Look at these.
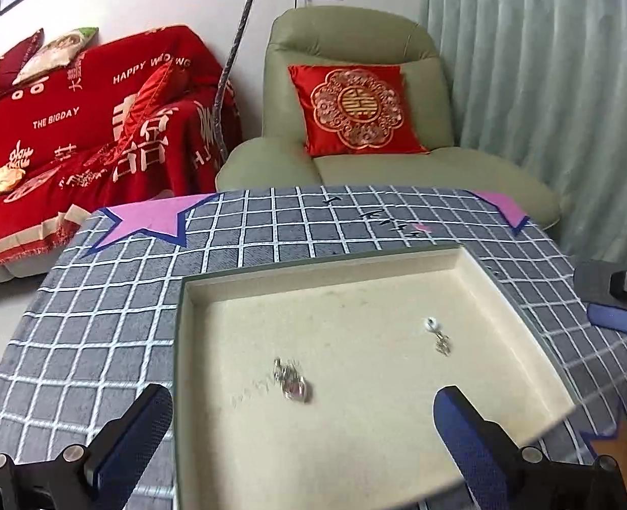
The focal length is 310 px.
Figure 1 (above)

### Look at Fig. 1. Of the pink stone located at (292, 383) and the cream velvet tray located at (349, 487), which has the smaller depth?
the cream velvet tray

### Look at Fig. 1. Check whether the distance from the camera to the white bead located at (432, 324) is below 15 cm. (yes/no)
no

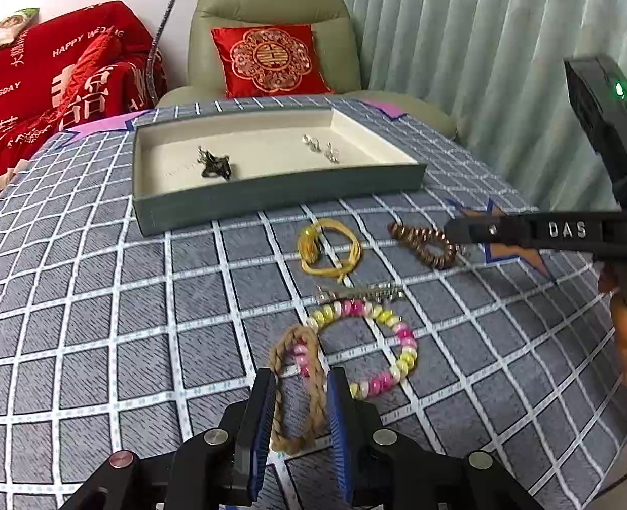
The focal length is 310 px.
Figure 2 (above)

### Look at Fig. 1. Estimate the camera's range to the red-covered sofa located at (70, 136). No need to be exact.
approx. 108 cm

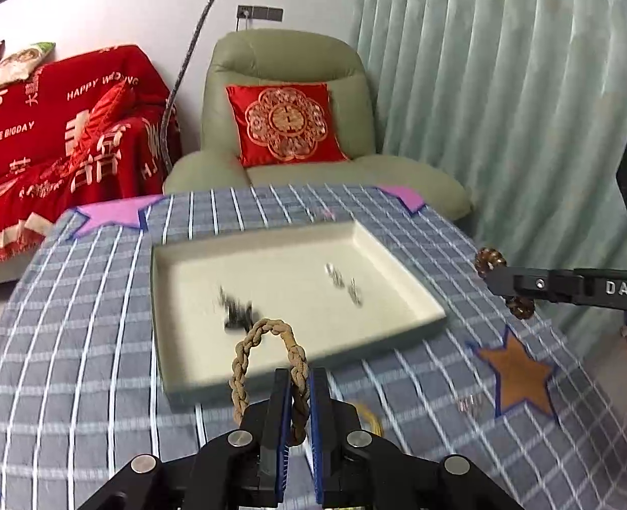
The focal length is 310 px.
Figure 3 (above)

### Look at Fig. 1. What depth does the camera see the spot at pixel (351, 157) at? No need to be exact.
approx. 93 cm

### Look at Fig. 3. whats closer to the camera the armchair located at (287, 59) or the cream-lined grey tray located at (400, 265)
the cream-lined grey tray

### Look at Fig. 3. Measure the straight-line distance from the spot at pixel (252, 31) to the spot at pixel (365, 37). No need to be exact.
approx. 66 cm

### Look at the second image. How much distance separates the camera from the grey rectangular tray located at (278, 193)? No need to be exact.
approx. 26 cm

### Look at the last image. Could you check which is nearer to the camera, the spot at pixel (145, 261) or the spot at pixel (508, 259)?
the spot at pixel (145, 261)

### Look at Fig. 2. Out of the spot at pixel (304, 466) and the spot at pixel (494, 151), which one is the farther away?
the spot at pixel (494, 151)

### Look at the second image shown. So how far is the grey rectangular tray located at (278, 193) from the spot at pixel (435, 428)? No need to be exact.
approx. 21 cm

